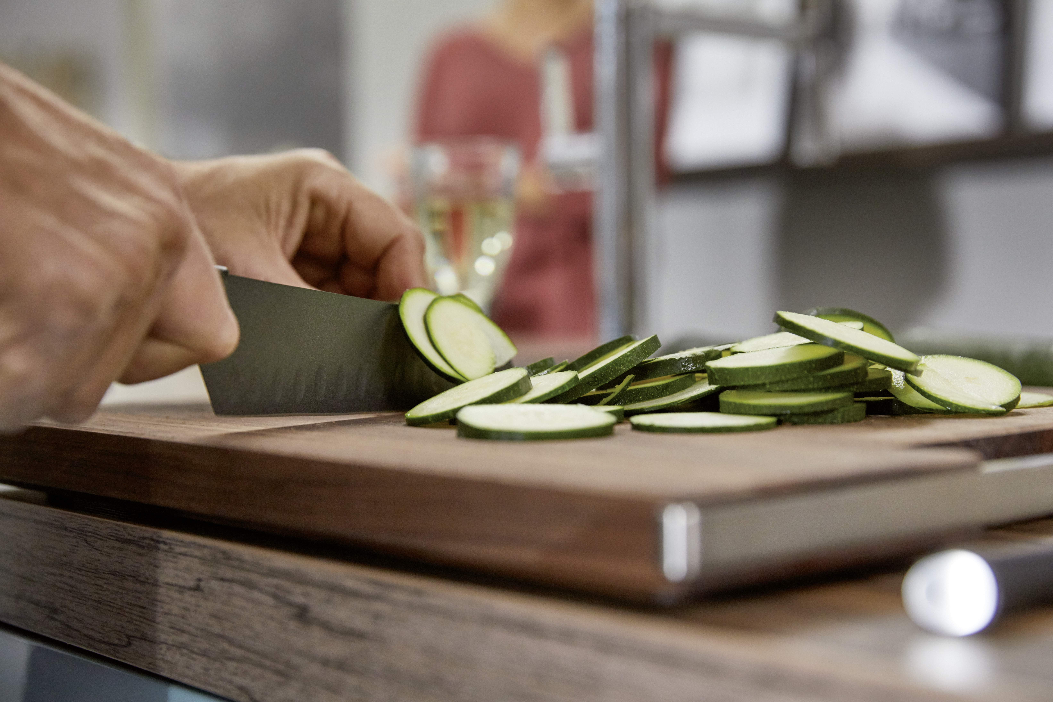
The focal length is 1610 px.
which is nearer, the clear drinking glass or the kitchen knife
Going with the kitchen knife.
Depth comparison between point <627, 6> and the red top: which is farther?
The red top is deeper.
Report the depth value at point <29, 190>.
I'd estimate 0.480 m.
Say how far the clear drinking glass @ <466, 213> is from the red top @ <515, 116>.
About 0.877 m, straight-line.
